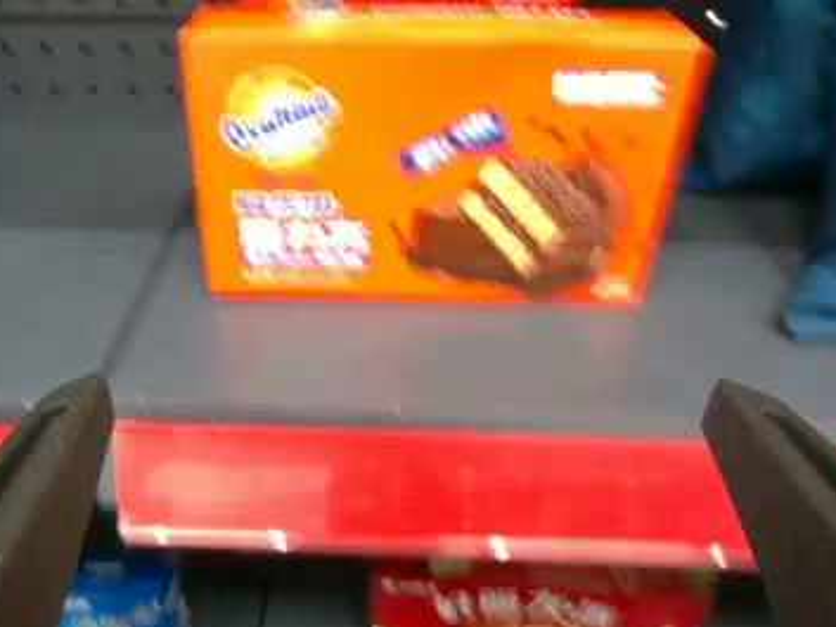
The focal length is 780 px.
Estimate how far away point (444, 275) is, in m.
0.33
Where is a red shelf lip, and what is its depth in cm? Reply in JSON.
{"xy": [491, 495], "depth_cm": 27.2}
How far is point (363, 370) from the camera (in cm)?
28.9
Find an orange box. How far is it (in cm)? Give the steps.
Pixel: (439, 143)
Endpoints: (193, 147), (681, 156)
Size in the image = √((681 − 193)² + (156 − 147)²) = 488 px
Physical size ≈ 18.5 cm
Distance = focal length × physical size / size in the image = 780 × 18.5 / 488 = 29.6 cm
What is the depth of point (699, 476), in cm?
26.7
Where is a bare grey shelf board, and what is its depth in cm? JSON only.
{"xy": [543, 367], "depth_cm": 29.5}
